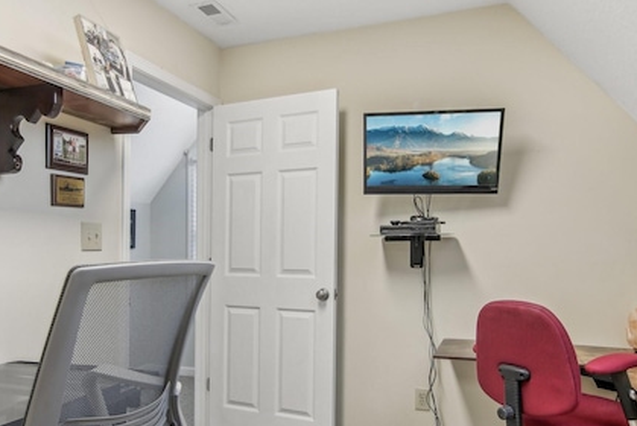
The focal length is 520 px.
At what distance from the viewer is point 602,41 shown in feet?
7.72

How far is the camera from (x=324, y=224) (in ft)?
9.64

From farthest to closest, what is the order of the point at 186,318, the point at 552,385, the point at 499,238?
the point at 499,238, the point at 552,385, the point at 186,318

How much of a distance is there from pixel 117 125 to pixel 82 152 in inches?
8.3

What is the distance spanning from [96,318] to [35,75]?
3.43ft

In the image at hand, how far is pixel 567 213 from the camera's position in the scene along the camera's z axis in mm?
2783

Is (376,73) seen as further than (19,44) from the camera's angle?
Yes

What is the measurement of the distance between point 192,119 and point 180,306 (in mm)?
3605

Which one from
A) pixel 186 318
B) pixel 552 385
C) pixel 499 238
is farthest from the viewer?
pixel 499 238

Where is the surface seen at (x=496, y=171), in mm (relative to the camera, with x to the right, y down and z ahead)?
(894, -205, 2724)

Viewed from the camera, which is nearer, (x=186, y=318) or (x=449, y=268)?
(x=186, y=318)

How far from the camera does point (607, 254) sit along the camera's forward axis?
272 cm

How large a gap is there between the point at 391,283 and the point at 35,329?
1.86m

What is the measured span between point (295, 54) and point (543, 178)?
162 centimetres

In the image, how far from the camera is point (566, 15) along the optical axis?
8.11 feet

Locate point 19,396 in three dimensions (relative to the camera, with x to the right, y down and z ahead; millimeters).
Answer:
(-898, 548, 1466)

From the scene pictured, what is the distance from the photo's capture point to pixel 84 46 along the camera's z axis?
2.05m

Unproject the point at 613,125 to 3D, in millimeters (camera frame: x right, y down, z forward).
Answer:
(1470, -429, 2753)

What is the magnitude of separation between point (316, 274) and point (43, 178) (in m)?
1.50

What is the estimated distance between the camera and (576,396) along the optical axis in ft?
5.92

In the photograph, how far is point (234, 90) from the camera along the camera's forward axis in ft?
11.2

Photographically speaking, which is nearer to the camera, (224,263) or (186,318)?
(186,318)

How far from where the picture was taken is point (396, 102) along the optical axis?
10.1 ft
